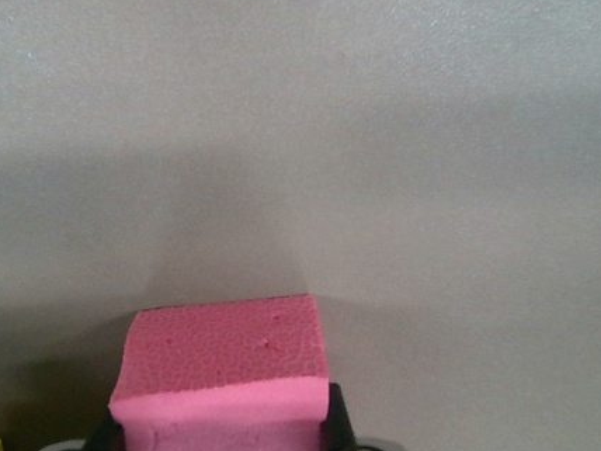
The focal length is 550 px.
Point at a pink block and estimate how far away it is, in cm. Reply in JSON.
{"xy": [219, 399], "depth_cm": 13.2}
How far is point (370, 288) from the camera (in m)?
0.184
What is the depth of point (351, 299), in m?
0.185
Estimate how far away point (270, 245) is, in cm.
18.0
